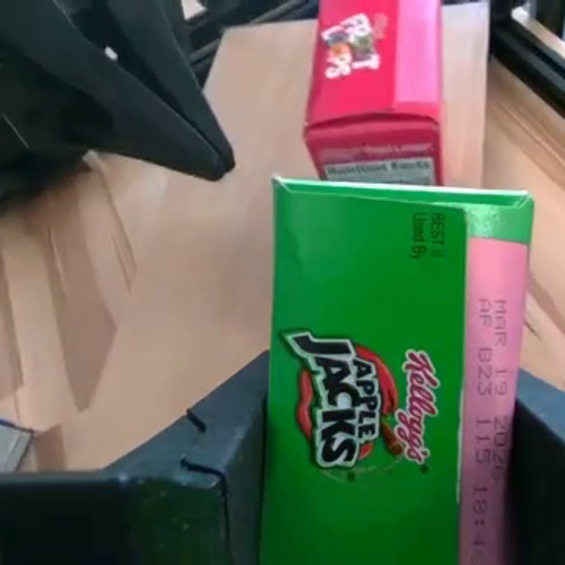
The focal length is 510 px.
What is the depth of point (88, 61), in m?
0.149
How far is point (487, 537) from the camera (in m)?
0.079
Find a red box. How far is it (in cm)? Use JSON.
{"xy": [372, 123], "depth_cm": 15.5}
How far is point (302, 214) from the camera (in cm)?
8.0
